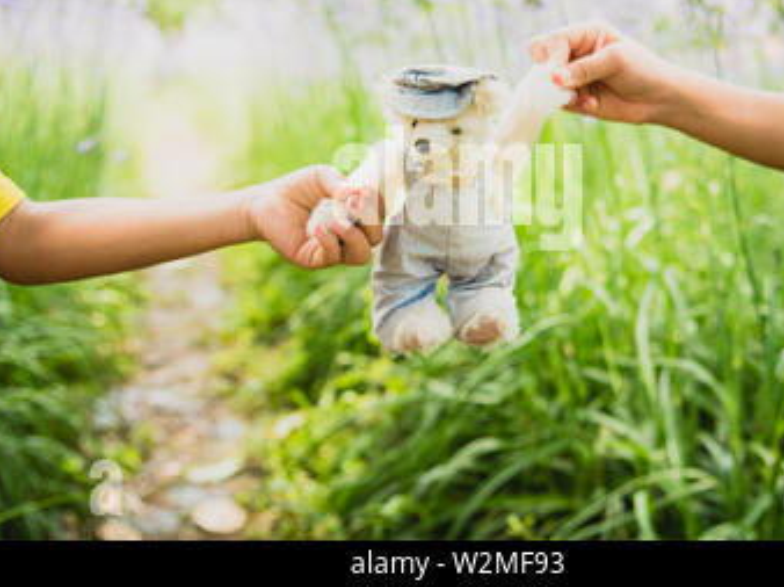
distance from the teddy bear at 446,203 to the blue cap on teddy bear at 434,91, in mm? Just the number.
81
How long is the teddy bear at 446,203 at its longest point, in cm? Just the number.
19.9
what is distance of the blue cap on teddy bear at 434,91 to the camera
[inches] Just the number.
37.2
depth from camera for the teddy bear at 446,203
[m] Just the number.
0.975
